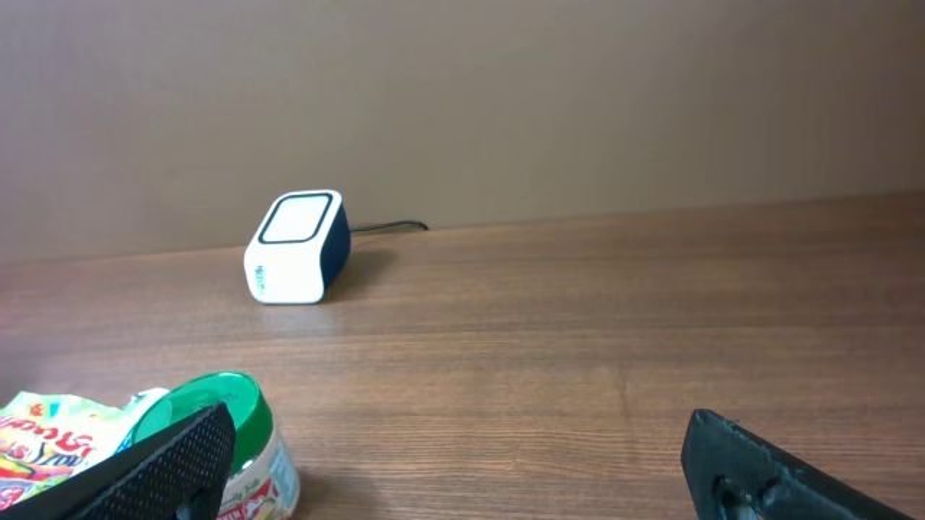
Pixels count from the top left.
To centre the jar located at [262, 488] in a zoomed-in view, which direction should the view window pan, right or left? Left
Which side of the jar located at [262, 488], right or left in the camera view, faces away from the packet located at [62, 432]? Right
